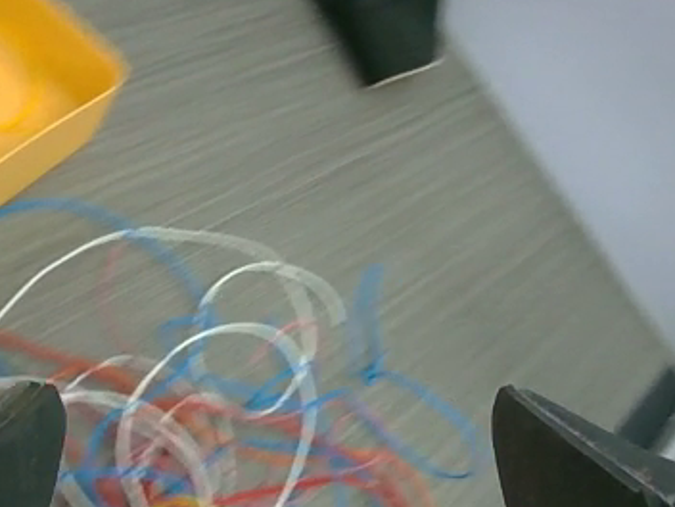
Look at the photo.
pixel [271, 281] distance from viewpoint - 478 mm
farthest of pixel [568, 398] and pixel [254, 390] - pixel [568, 398]
pixel [4, 114]/pixel [340, 129] farther from lens - pixel [340, 129]
closer to camera (pixel [160, 482] vs pixel [169, 267]) - pixel [160, 482]
